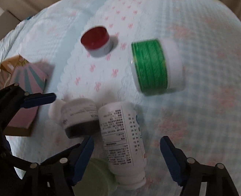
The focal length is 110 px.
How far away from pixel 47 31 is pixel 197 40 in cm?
48.9

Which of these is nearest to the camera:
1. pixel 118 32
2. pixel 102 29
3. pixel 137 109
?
pixel 137 109

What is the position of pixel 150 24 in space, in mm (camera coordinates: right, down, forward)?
(60, -157, 192)

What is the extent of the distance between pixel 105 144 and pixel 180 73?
0.109 meters

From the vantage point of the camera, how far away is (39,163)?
0.533 feet

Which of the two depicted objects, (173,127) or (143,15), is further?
(143,15)

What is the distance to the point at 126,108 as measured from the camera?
0.390ft

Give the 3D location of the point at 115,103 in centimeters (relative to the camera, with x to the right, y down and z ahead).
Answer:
(-0.5, 0.6, 11.8)

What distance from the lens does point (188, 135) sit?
4.77 inches

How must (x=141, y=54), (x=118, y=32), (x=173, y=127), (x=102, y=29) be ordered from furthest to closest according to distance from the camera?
1. (x=118, y=32)
2. (x=102, y=29)
3. (x=173, y=127)
4. (x=141, y=54)

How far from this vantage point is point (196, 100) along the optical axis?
13.1 cm

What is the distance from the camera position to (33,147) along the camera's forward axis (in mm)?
178

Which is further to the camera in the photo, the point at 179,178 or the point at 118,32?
the point at 118,32

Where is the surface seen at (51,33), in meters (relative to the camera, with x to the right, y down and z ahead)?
(-0.245, -0.236, 0.294)

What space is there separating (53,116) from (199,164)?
0.207m

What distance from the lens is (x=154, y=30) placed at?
18.4 cm

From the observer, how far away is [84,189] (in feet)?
0.310

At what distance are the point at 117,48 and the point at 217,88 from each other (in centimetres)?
18.2

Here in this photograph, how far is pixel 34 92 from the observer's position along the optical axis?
7.38 inches

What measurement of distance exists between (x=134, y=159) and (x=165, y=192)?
0.078 m

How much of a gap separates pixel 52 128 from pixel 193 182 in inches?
8.57

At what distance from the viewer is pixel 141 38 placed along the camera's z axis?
0.185 m

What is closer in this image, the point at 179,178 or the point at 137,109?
the point at 179,178
